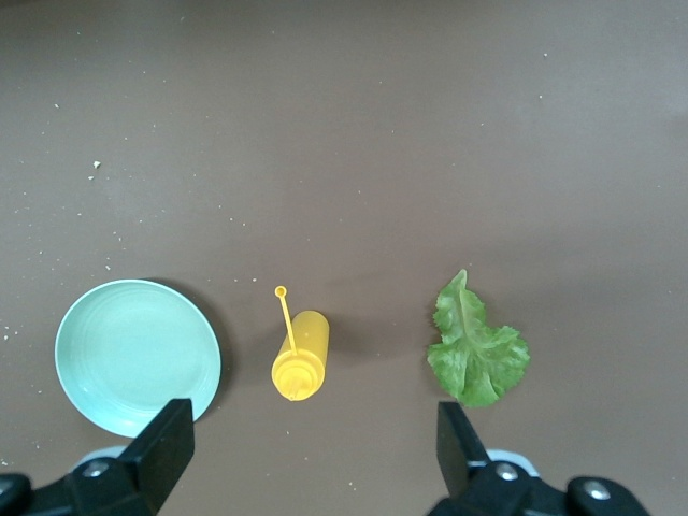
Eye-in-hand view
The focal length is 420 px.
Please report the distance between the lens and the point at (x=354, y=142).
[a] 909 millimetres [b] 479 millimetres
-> b
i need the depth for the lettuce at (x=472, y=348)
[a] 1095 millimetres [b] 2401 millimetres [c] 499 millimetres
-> c
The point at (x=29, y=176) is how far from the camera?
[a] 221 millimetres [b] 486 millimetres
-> b
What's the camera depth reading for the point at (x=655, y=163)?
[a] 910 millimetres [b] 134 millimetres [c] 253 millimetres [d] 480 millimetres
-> d
